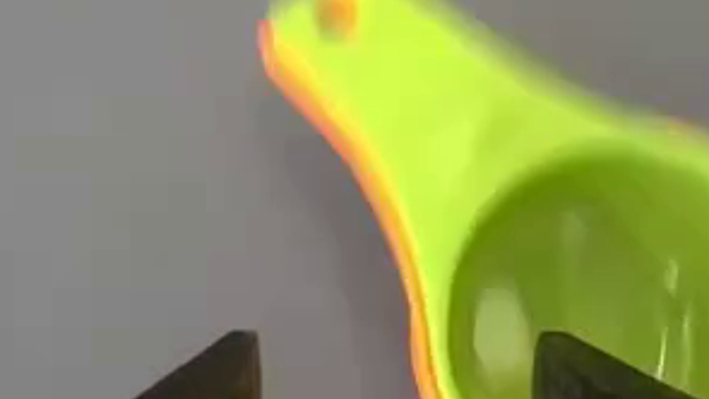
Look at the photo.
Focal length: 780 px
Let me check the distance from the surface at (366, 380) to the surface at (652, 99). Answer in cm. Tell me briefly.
roughly 10.9 cm
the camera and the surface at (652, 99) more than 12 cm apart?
Yep.
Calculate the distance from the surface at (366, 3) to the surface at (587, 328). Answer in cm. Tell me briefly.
It's about 9.8 cm.
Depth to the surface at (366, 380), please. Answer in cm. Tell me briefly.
19.7 cm, roughly.
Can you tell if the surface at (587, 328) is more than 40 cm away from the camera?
Nope.
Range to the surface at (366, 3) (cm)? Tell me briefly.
The surface at (366, 3) sits about 17.1 cm away.
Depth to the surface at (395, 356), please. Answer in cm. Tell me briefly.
Depth: 19.8 cm.
